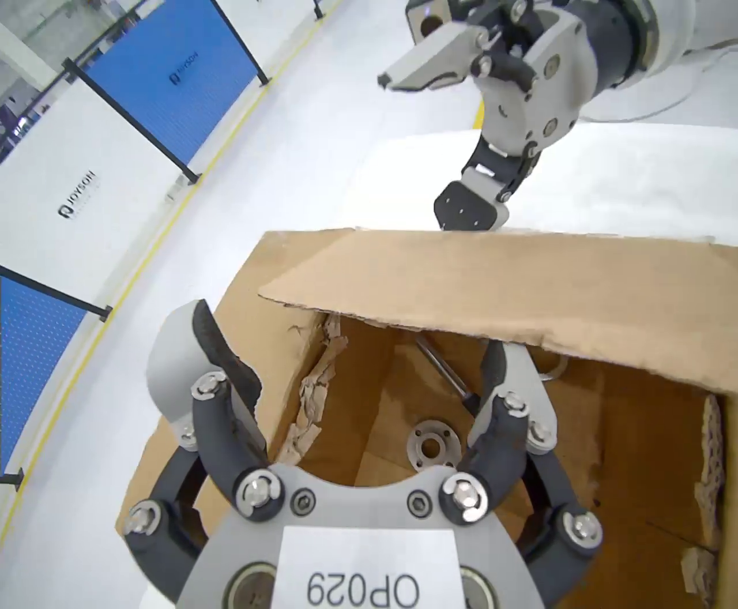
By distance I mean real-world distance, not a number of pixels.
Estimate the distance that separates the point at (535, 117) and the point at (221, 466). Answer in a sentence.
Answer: Taking depth into account, the point at (535, 117) and the point at (221, 466) are 0.23 meters apart.
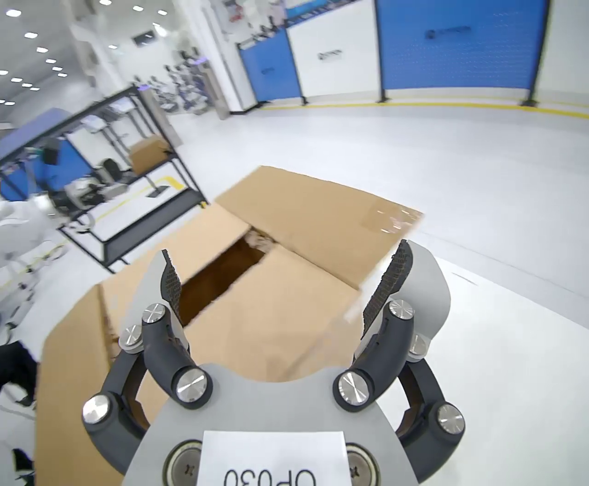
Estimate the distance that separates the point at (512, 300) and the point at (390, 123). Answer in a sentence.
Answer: Taking depth into account, the point at (512, 300) and the point at (390, 123) are 2.29 meters apart.
